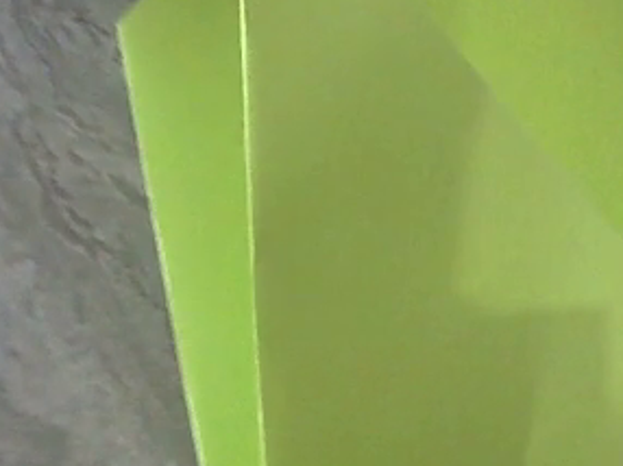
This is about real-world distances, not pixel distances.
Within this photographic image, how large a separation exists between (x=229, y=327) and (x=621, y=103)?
0.272 feet

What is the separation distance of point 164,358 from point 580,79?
87mm

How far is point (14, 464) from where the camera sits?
0.389 ft

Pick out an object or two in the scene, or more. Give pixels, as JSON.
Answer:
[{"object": "paper", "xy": [419, 299]}]

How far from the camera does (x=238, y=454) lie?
12.4cm

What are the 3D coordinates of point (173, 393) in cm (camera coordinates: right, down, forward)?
(-2.1, 2.4, 12.7)

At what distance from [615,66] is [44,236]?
0.344 feet

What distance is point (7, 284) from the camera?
12.9 cm

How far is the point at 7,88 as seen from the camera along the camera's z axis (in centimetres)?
14.2

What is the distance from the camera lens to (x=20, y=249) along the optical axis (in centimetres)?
13.1

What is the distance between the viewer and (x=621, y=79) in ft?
0.52

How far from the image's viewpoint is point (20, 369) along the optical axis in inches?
4.88

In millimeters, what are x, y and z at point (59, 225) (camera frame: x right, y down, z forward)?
(-40, -1, 134)

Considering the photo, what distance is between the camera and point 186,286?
0.13 metres
